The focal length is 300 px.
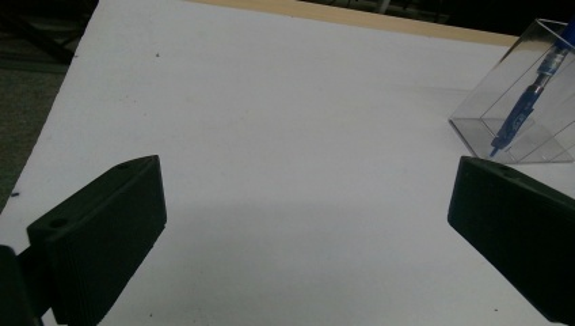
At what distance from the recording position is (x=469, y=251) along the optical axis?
0.654 ft

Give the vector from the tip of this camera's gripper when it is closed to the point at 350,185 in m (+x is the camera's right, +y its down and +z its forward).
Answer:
(0.035, 0.014, 0.099)

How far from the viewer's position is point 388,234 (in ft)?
0.633

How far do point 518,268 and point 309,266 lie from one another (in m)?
0.108

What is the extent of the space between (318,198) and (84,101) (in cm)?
17.4

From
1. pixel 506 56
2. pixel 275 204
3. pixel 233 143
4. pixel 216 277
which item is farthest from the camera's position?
pixel 506 56

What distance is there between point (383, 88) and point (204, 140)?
192 millimetres

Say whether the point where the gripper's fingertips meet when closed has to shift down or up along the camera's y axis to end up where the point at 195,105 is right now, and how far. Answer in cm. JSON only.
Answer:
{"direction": "up", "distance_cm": 4.6}

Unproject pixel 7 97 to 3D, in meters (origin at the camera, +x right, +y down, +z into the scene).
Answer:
(-0.819, -0.193, 0.856)

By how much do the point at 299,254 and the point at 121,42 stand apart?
229mm

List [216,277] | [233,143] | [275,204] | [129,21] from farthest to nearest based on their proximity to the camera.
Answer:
[129,21] → [233,143] → [275,204] → [216,277]

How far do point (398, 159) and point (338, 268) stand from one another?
0.112 metres

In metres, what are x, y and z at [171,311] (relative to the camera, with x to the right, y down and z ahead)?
(-0.054, 0.070, 0.137)

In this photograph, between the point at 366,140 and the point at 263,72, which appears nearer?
the point at 366,140

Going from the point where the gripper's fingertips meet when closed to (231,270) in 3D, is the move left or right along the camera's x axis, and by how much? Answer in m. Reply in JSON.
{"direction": "left", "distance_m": 0.040}

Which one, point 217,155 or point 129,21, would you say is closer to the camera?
point 217,155

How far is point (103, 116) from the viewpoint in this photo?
0.648ft

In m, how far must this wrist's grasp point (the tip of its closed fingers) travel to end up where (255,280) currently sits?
0.079

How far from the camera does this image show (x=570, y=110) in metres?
0.212

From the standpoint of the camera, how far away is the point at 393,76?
0.321m

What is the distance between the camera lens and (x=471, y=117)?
26.6cm

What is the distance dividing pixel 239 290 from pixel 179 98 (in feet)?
0.486

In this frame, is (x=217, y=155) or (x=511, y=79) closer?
(x=217, y=155)

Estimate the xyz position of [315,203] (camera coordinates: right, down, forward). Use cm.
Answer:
(1.8, 2.6, 19.4)

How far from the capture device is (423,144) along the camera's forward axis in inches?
10.22

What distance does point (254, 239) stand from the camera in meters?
0.169

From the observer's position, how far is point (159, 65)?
24.3cm
